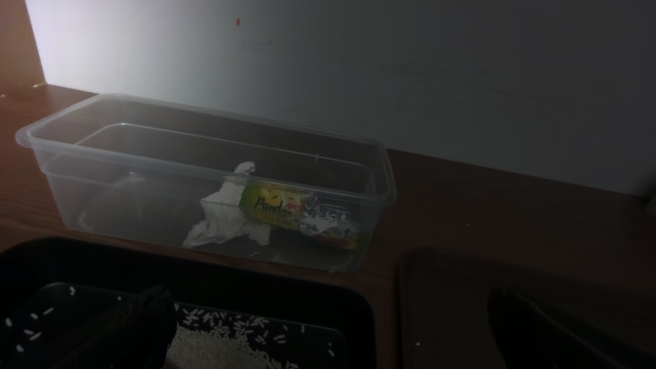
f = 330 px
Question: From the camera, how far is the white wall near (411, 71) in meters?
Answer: Relative to the camera, the white wall near (411, 71) sits at a depth of 0.555 m.

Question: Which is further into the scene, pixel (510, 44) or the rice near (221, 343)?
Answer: Comparing how far pixel (510, 44) and the rice near (221, 343) are from the camera, the farther is pixel (510, 44).

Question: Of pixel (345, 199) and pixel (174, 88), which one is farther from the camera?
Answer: Comparing pixel (345, 199) and pixel (174, 88), the more distant object is pixel (174, 88).

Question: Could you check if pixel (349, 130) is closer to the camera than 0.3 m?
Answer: no

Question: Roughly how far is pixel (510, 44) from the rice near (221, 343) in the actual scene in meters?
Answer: The distance from pixel (510, 44) to the rice near (221, 343) is 0.575 m.

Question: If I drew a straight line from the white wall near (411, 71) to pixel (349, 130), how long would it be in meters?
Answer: Between the white wall near (411, 71) and pixel (349, 130), the distance is 0.148 m.

